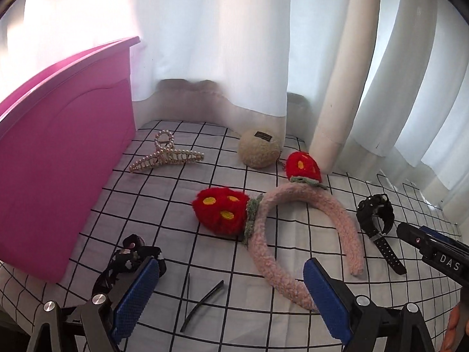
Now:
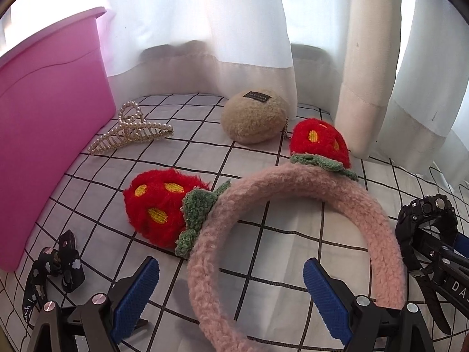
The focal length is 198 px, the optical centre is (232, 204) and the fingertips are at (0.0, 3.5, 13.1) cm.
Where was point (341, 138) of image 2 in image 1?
[316, 165]
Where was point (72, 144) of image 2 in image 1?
[107, 162]
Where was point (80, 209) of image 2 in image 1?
[136, 217]
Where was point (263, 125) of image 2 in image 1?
[269, 157]
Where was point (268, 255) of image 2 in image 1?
[283, 234]
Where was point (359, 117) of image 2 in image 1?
[326, 150]
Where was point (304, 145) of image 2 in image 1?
[296, 171]
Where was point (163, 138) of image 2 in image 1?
[194, 162]
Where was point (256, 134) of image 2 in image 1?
[264, 162]
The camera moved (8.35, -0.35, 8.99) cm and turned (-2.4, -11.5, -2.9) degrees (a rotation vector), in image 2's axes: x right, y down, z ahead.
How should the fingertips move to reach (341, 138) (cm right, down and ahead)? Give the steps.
Same point in image 1: (316, 165)
Lens distortion: too large to triangulate
Depth ≈ 15.2 cm
Right of the camera ≈ 9.9 cm
Down from the camera ≈ -5.9 cm
Offset = (right, down, depth) - fingertips = (9.9, -5.9, 15.2) - (0.0, 3.5, 13.1) = (9.9, -9.4, 2.1) cm
Is that point where the fingertips would close? no
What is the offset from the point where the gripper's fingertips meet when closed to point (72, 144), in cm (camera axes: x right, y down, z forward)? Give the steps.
Same point in image 1: (107, 162)
Lens distortion: too large to triangulate
Depth ≈ 19.1 cm
Right of the camera ≈ -21.3 cm
Down from the camera ≈ -8.0 cm
Offset = (right, down, depth) - fingertips = (-21.3, -8.0, 19.1) - (0.0, 3.5, 13.1) = (-21.3, -11.5, 6.0) cm
Is that point where the fingertips would close? no
